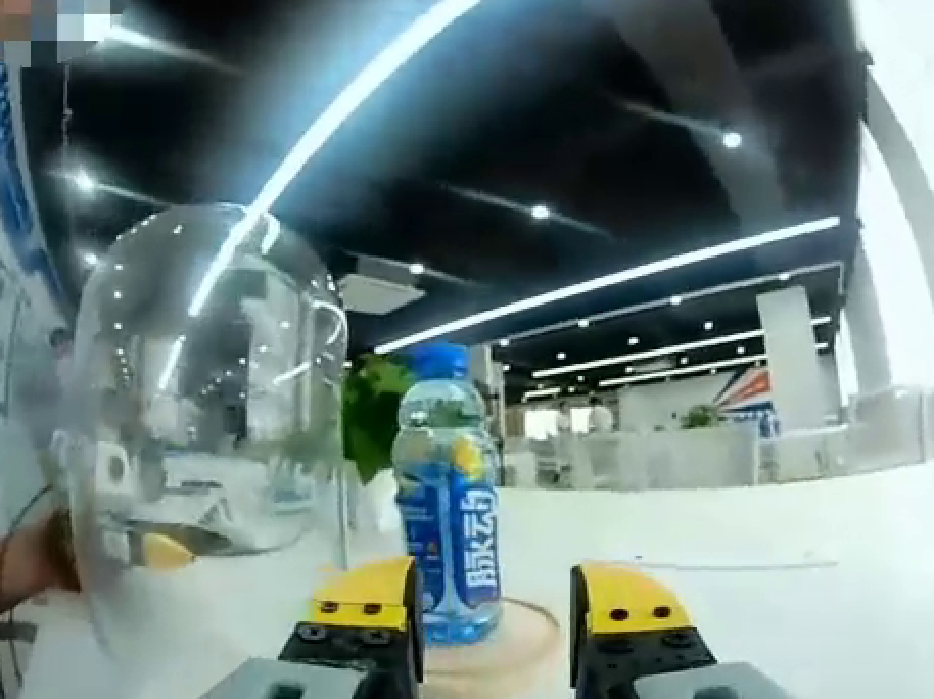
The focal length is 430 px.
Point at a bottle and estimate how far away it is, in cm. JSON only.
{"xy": [446, 456], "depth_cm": 26.4}
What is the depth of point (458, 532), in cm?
25.6
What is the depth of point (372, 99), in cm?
226.5
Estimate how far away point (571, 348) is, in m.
5.26
